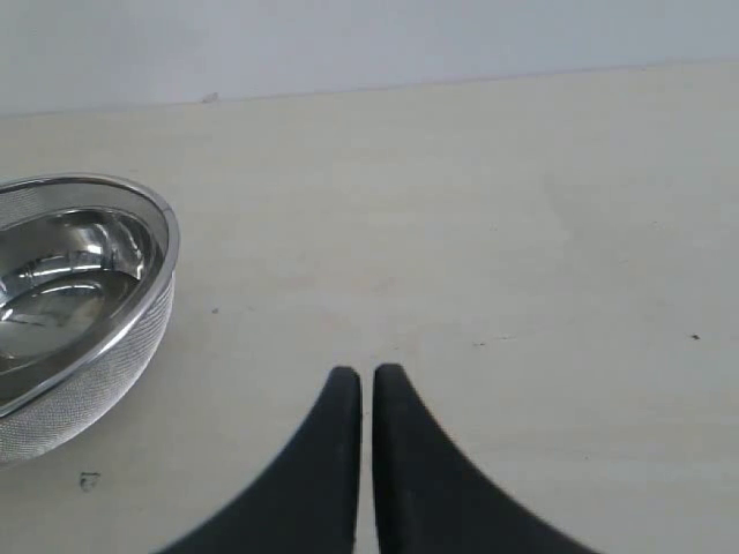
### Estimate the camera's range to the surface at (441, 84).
0.657m

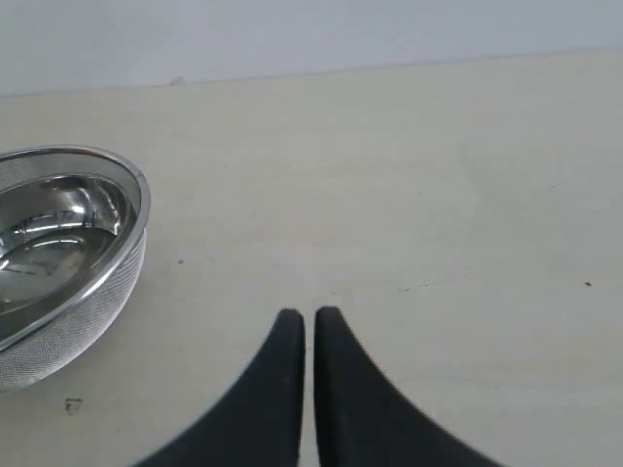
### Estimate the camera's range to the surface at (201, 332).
0.331m

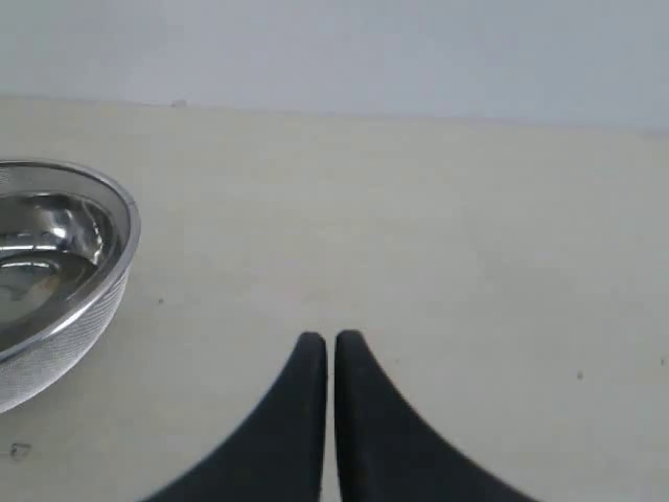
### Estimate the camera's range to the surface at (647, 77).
0.627m

